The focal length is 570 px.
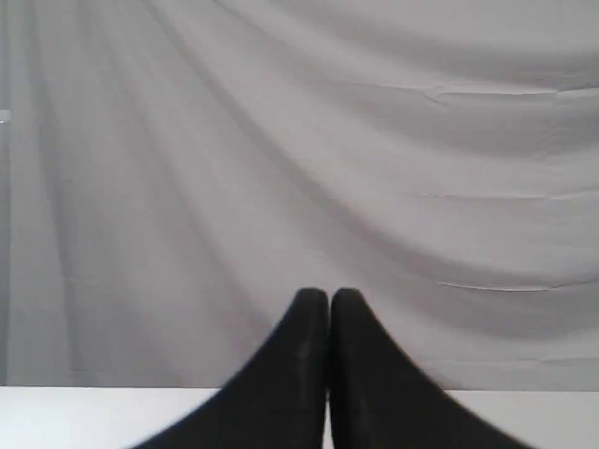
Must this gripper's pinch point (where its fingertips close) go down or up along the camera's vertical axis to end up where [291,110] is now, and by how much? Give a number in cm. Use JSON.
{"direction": "up", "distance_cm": 24.3}

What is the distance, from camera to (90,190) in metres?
1.172

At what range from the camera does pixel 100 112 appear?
1.131 metres

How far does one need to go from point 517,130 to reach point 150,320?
835 millimetres

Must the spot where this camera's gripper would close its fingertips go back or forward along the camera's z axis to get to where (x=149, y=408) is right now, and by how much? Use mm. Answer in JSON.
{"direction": "forward", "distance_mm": 594}

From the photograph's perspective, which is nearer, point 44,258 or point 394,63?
point 394,63

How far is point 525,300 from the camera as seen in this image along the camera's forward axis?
1.139 m

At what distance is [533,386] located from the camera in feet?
3.879

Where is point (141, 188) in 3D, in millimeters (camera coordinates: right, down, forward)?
(-316, -74, 1157)

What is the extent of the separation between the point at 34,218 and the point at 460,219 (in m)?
0.864

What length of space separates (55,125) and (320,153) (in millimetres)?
527

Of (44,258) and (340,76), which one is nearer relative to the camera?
(340,76)

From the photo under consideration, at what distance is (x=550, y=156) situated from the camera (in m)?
1.073

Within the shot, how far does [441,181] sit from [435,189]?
0.019 m

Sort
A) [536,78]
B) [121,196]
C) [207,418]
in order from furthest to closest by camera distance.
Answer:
[121,196] > [536,78] > [207,418]

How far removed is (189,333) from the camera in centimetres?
121.7

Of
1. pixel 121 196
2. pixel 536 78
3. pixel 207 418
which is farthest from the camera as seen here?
pixel 121 196

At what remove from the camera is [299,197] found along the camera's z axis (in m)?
1.124

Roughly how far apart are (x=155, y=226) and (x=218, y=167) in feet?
0.596

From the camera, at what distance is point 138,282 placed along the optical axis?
1204 millimetres

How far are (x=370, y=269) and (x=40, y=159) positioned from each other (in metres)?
0.697

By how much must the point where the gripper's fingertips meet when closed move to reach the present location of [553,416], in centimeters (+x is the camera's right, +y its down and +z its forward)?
(29.2, 20.3, 54.7)

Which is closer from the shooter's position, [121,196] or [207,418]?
[207,418]

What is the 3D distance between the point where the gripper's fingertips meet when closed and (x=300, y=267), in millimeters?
1038

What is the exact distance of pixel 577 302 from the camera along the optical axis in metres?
1.135

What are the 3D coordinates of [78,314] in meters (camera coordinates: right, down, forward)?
(-0.461, 0.188, 1.235)

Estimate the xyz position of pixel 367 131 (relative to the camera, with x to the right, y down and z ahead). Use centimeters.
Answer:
(13.1, -18.1, 108.4)
